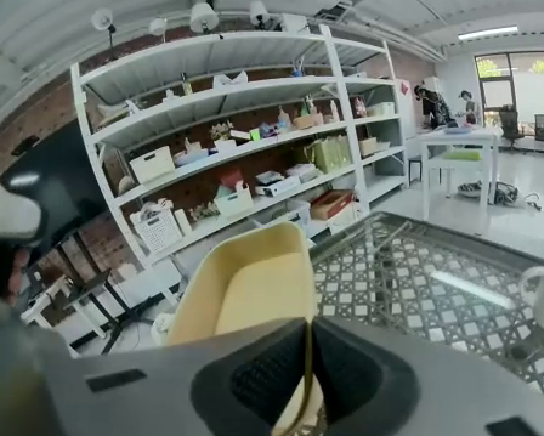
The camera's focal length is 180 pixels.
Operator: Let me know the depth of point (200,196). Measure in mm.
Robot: The depth is 1803 millimetres.
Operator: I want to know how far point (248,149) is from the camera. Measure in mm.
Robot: Around 1279 millimetres.
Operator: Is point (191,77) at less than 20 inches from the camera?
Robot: No
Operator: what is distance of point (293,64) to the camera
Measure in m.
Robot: Somewhere near 1.788 metres.
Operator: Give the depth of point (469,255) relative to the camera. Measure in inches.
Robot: About 9.4 inches.
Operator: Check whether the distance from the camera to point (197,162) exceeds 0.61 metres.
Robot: Yes
